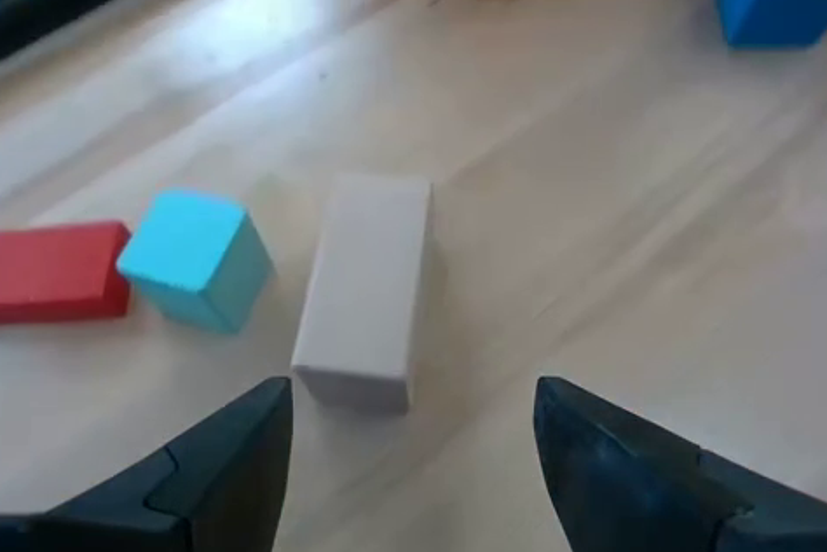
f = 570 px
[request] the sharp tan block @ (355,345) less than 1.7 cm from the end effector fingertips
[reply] Nope
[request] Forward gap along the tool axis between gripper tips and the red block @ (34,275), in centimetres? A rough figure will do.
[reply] Roughly 8 cm ahead of the tips.
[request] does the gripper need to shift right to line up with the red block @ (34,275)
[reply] Nope
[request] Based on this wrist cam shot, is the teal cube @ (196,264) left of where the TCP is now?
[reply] Yep
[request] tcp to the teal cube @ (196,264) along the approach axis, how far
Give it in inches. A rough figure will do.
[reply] Approximately 2 in.
